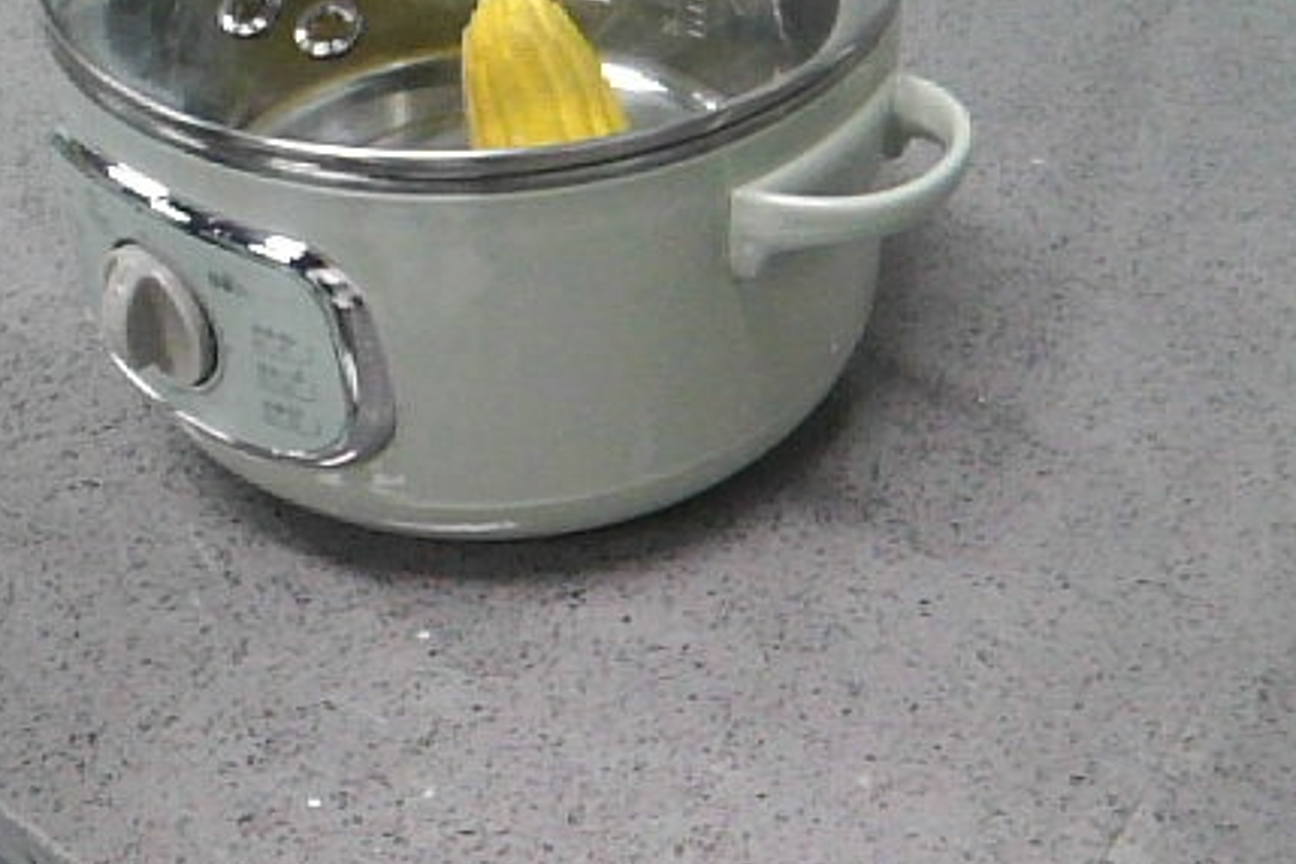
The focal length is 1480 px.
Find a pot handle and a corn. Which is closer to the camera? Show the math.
Pot handle: at (774, 216), depth ≈ 35.9 cm
Corn: at (533, 70), depth ≈ 45.0 cm
Compare the depths: 35.9 < 45.0
Answer: pot handle
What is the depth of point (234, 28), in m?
0.475
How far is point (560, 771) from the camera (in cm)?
40.1
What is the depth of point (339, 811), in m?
0.394
